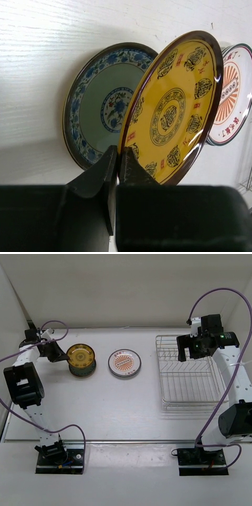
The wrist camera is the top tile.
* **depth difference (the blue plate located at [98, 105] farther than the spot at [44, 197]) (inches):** 7.3
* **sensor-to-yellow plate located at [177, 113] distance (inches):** 7.7
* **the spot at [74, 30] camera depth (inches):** 7.6
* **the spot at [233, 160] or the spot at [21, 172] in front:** spot at [21, 172]
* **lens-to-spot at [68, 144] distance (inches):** 7.9
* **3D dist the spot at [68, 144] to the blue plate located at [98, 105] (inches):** 2.0
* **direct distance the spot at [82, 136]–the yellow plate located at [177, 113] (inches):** 3.9
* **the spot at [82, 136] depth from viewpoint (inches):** 8.4
